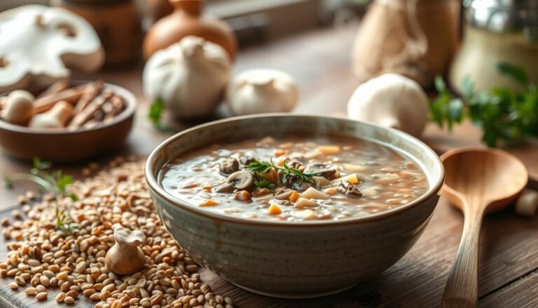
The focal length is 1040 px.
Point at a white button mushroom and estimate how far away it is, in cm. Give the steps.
Position in the image: (391, 103)
Edges: (351, 96), (427, 109)
Size in pixels = sqrt((427 - 351)^2 + (109 - 96)^2) = 77 px
Physical size: about 5.5 cm
Depth = focal length * physical size / size in pixels = 1040 * 5.5 / 77 = 74.3 cm
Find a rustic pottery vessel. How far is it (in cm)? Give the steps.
Position in the image: (294, 242)
Edges: (157, 210), (426, 223)
Size in pixels = sqrt((426 - 157)^2 + (223 - 210)^2) = 269 px
Physical size: about 13.6 cm
Depth = focal length * physical size / size in pixels = 1040 * 13.6 / 269 = 52.6 cm
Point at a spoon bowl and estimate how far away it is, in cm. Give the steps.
Position in the image: (483, 177)
Edges: (445, 173), (526, 181)
Size in pixels = sqrt((526 - 445)^2 + (181 - 173)^2) = 81 px
Physical size: about 5.3 cm
Depth = focal length * physical size / size in pixels = 1040 * 5.3 / 81 = 68.0 cm
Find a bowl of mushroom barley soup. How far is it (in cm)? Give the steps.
Position in the image: (295, 200)
Edges: (152, 196), (436, 202)
Size in pixels = sqrt((436 - 152)^2 + (202 - 196)^2) = 284 px
Physical size: about 15.5 cm
Depth = focal length * physical size / size in pixels = 1040 * 15.5 / 284 = 56.8 cm
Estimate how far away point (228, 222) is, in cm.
51.1
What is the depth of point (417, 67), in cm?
86.5
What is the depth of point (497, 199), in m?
0.642
